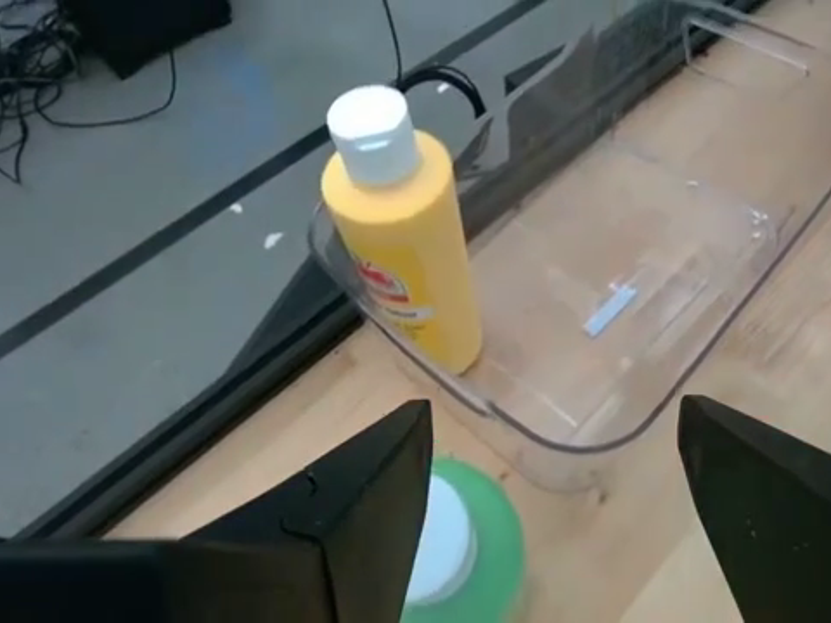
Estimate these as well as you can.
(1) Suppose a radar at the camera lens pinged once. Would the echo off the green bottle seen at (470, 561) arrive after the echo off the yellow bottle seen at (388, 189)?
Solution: No
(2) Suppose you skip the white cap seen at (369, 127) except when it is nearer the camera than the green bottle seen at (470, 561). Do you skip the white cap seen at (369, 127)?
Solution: Yes
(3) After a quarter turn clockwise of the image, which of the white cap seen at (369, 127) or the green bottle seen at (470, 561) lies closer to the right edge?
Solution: The white cap
